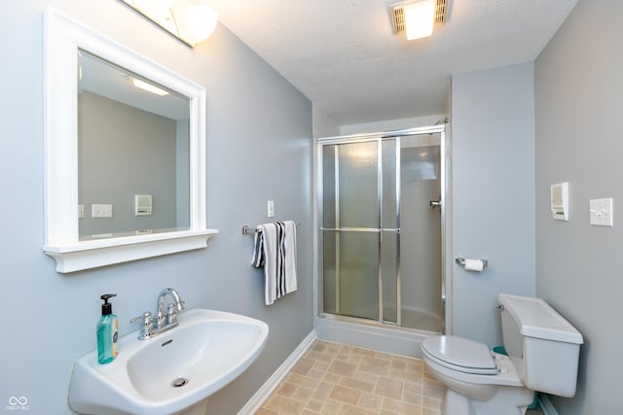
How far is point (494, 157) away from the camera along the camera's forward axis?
197 centimetres

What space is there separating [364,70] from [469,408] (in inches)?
87.4

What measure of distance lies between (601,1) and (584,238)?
1030mm

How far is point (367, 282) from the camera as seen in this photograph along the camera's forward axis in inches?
107

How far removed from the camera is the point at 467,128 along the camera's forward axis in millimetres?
2035

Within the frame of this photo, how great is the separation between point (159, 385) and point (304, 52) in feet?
6.19

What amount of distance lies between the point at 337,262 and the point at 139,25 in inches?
92.7

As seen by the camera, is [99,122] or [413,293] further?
[413,293]

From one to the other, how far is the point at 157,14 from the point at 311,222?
74.0 inches

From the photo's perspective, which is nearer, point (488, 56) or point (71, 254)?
point (71, 254)

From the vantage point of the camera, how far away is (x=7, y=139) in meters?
0.74

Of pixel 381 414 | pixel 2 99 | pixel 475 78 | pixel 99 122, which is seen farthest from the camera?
pixel 475 78

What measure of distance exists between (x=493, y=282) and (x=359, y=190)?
130 centimetres

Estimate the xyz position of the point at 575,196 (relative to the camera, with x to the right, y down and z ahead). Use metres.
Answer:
(1.31, -0.05, 1.37)

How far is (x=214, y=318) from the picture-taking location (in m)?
1.25

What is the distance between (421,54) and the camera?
180cm

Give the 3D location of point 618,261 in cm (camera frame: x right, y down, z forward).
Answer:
(120, 21, 107)

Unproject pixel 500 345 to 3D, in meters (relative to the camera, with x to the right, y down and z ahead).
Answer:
(1.35, 0.98, 1.96)

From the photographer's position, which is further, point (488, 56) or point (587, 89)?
point (488, 56)

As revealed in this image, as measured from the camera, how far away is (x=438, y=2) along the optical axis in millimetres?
1327

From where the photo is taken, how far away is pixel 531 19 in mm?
1459

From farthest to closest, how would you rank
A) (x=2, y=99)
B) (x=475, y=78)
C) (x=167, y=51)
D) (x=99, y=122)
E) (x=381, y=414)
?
(x=475, y=78) > (x=381, y=414) > (x=167, y=51) > (x=99, y=122) > (x=2, y=99)

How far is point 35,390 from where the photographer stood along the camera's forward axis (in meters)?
0.79
